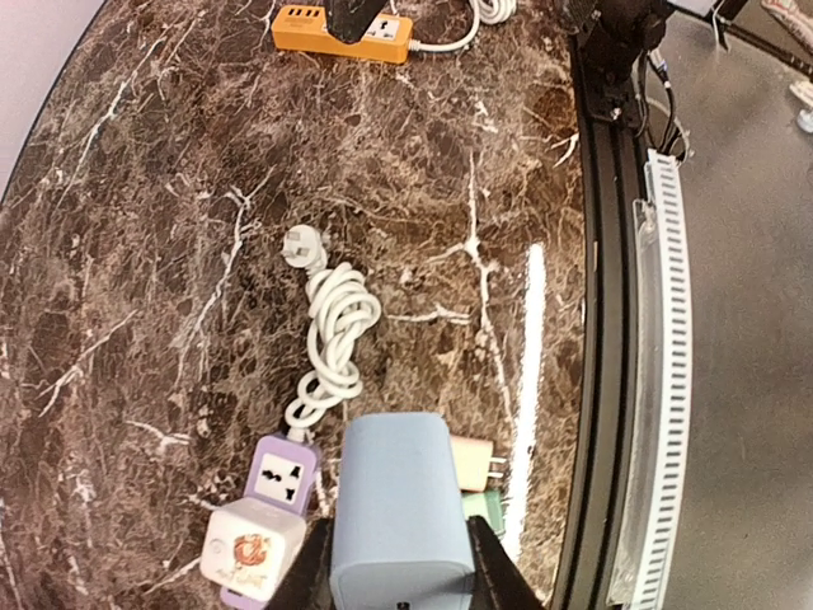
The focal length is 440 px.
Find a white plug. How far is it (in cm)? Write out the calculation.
Pixel: (302, 250)
Opposite edges: (304, 225), (304, 267)
Span in the image = 267 - 225 = 42 px
Real span ≈ 3.4 cm
Distance = focal length * real span / span in the image = 440 * 3.4 / 42 = 35.6 cm
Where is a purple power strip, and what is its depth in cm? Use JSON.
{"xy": [283, 464], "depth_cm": 31.7}
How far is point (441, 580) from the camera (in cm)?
6.8
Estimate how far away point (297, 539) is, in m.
0.273
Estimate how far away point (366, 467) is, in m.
0.088
